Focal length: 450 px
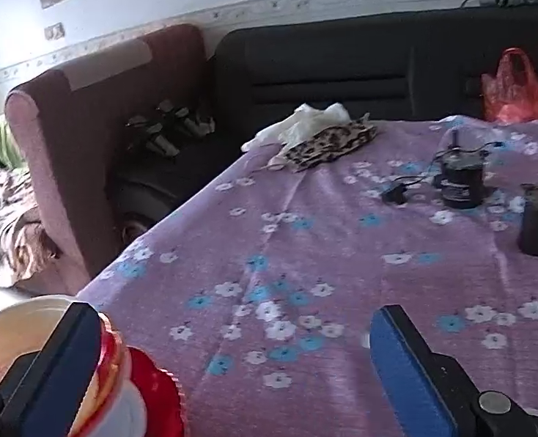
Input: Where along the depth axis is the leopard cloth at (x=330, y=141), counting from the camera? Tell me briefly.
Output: The depth is 0.71m.
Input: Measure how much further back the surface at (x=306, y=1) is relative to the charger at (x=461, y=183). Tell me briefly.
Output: The surface at (x=306, y=1) sits 1.24m further back.
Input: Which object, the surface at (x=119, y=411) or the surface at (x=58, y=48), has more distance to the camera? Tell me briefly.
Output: The surface at (x=58, y=48) is more distant.
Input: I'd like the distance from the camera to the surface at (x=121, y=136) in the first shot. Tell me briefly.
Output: 1.52m or so.
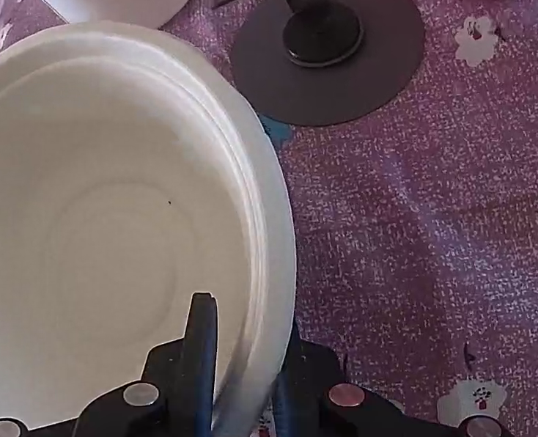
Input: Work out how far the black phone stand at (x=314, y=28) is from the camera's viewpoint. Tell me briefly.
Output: 0.18m from the camera.
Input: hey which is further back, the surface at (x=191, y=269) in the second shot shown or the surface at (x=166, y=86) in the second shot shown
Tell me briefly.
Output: I think the surface at (x=191, y=269) in the second shot shown.
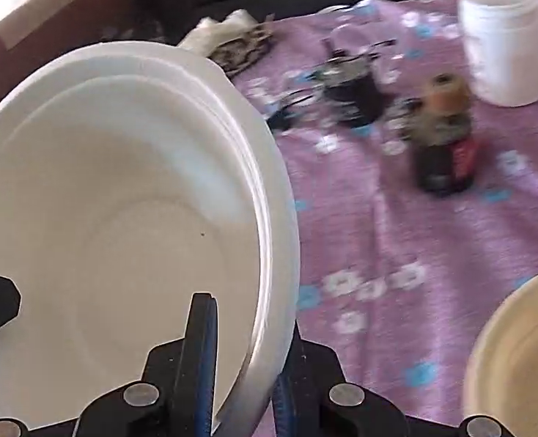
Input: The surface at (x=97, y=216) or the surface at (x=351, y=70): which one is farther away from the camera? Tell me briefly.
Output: Looks like the surface at (x=351, y=70).
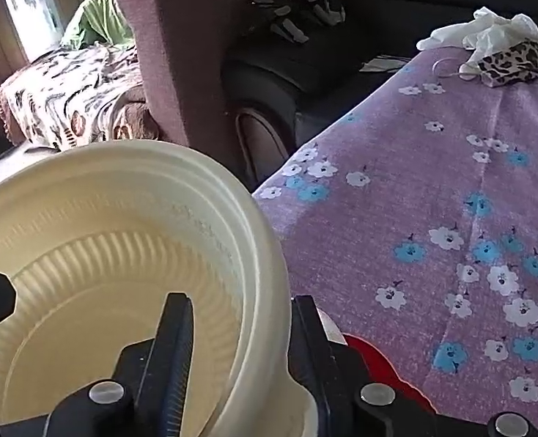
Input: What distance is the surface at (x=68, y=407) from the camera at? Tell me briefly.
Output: The surface at (x=68, y=407) sits about 0.07m away.
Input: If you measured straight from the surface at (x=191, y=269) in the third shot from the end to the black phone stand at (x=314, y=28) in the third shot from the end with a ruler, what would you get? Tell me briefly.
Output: 0.11m or so.
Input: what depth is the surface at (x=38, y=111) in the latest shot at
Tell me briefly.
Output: It's 1.96m away.
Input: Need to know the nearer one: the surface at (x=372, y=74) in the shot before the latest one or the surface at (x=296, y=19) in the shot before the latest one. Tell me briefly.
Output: The surface at (x=372, y=74) in the shot before the latest one.
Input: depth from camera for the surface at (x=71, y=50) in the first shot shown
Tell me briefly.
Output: Estimated at 2.33m.
